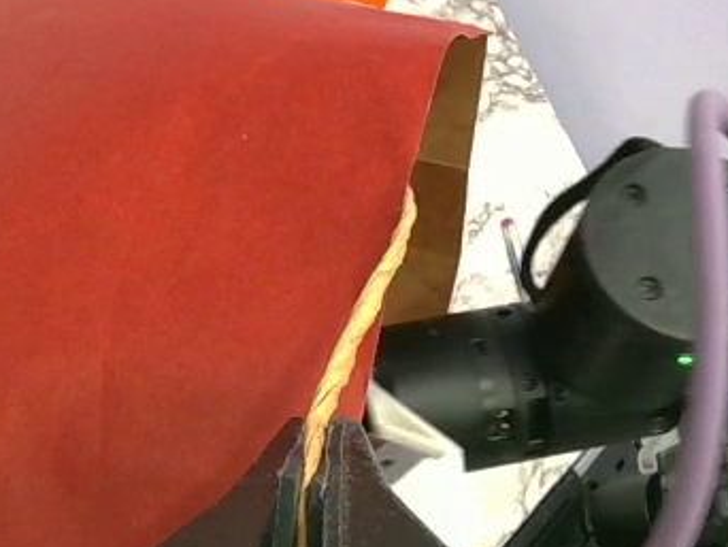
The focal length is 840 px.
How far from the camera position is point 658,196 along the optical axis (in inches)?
8.67

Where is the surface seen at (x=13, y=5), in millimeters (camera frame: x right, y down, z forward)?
(-112, -86, 271)

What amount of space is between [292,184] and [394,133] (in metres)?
0.027

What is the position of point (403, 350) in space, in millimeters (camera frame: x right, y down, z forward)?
(13, 25, 275)

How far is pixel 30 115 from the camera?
0.716 feet

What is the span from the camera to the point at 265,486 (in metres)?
0.105

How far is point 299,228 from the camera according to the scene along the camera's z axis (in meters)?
0.191

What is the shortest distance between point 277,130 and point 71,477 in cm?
9.6

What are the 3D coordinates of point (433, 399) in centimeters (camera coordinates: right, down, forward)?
(2.2, 4.1, 26.8)

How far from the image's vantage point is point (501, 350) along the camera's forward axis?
27.3cm

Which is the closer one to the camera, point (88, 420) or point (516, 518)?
point (88, 420)

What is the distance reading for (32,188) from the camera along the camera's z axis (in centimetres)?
20.1

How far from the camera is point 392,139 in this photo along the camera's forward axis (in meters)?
0.200

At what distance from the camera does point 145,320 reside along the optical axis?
7.05 inches

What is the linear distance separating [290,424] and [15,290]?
8.3 cm

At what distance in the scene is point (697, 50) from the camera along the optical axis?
76.6cm

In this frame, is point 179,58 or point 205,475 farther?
point 179,58

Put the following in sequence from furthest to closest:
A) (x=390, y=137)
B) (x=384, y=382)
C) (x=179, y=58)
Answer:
(x=384, y=382) → (x=179, y=58) → (x=390, y=137)

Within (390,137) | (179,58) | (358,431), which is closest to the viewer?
(358,431)

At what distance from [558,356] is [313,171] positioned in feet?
0.324

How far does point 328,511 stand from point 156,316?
94 mm

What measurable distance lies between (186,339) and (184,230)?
29mm
